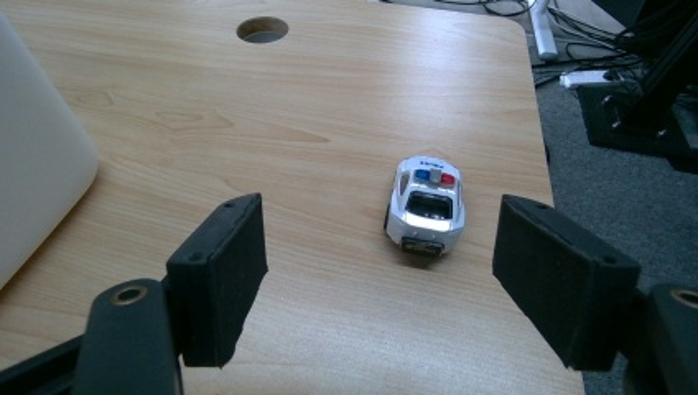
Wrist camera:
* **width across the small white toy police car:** 3.9 cm.
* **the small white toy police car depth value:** 18.7 cm.
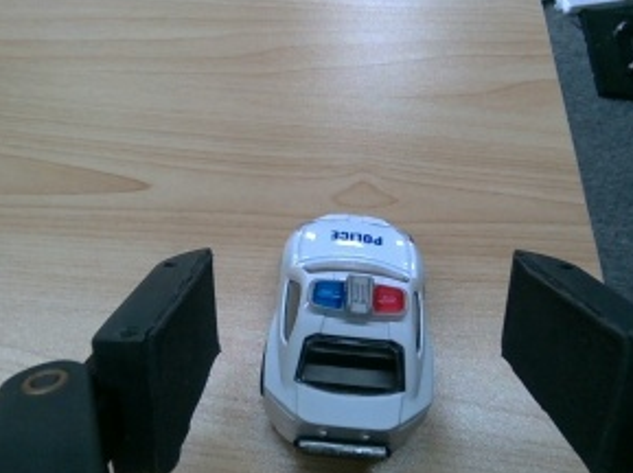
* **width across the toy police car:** 3.8 cm.
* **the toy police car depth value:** 10.4 cm.
